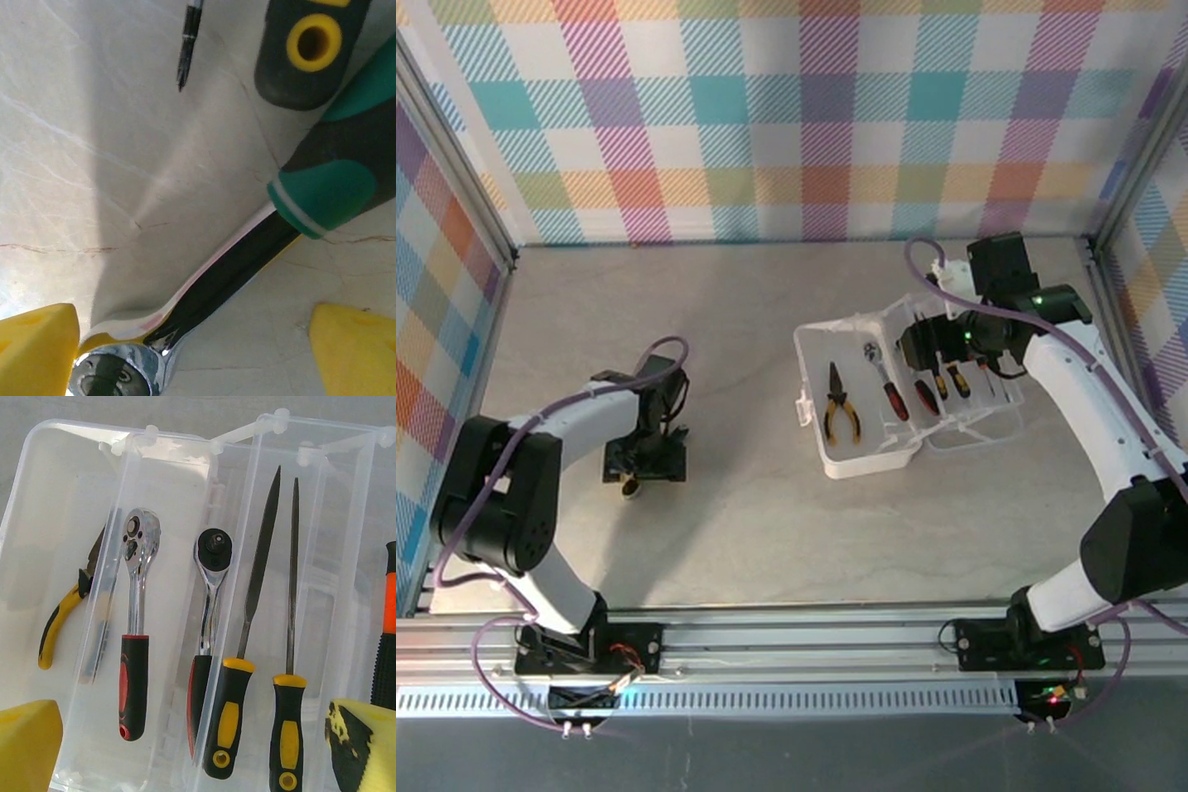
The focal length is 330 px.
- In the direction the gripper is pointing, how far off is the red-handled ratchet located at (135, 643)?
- 0.105 meters
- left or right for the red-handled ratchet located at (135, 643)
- left
